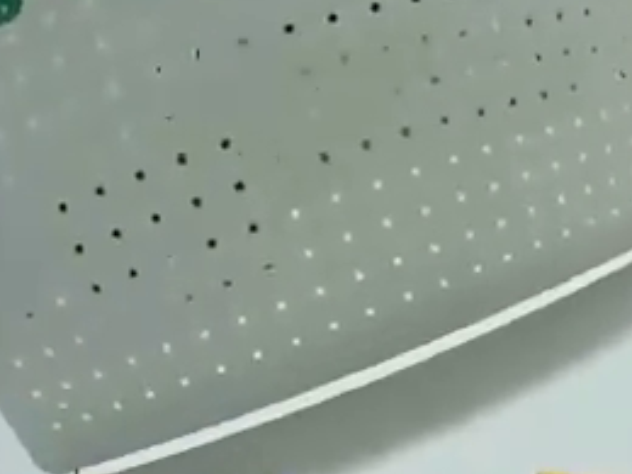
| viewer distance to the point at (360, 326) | 326 mm |
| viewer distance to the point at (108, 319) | 294 mm |
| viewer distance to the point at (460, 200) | 318 mm |
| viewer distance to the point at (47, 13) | 242 mm |
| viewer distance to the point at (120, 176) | 275 mm |
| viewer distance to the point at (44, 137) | 260 mm |
